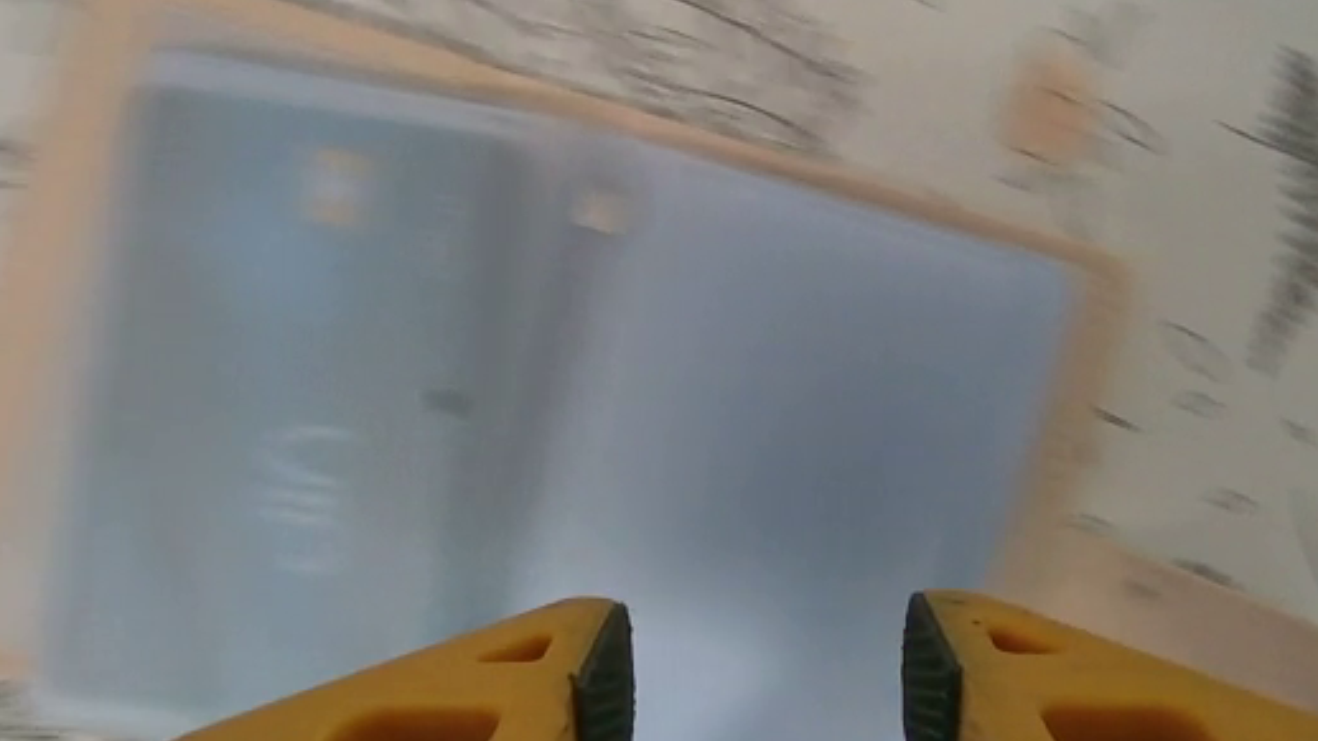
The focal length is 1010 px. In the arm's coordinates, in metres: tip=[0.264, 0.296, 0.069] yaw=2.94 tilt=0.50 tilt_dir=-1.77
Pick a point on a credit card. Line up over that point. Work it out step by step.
Credit card: pixel (304, 411)
Spot straight below the gripper: (769, 527)
Error right in the picture ≈ -0.069 m
Error up in the picture ≈ 0.018 m
Picture right, in the arm's axes = (cos(yaw), sin(yaw)) = (cos(2.94), sin(2.94)) = (-0.980, 0.200)
Picture up, in the arm's axes = (-sin(yaw), cos(yaw)) = (-0.200, -0.980)
Move = error right · picture right + error up · picture up = -0.069 · (-0.980, 0.200) + 0.018 · (-0.200, -0.980) = (0.064, -0.031) m
Target = tip + move = (0.264, 0.296) + (0.064, -0.031) = (0.328, 0.265) m
Length of the move = √(0.064² + (-0.031)²) = 0.071 m
Lined up already (within 0.02 m)? 0.071 ≥ 0.02, so no
